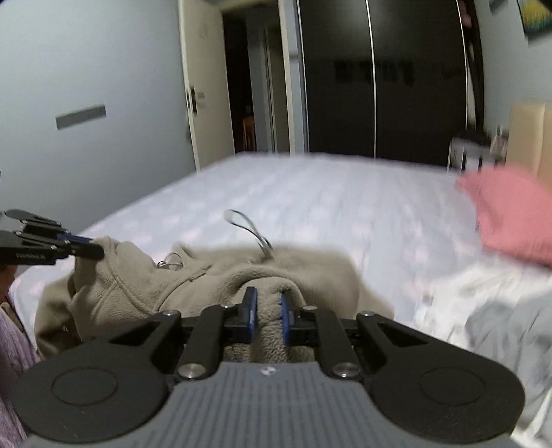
For the point at column 475, row 142 and the point at column 471, row 379, how much farther from the camera is the first (metres)? Just the number. 1.52
The point at column 205, row 173 or the point at column 168, row 135: which one is nearer the camera? point at column 205, row 173
I'd like to know the distance between the point at column 168, row 135 and the point at column 475, row 142. Answer in metres. Just the number. 2.56
Give me the depth of the point at column 388, row 41. Answer in metres. Just the number. 1.80
Quick one: depth of the point at column 482, row 322 (metres)? Just the number. 0.30
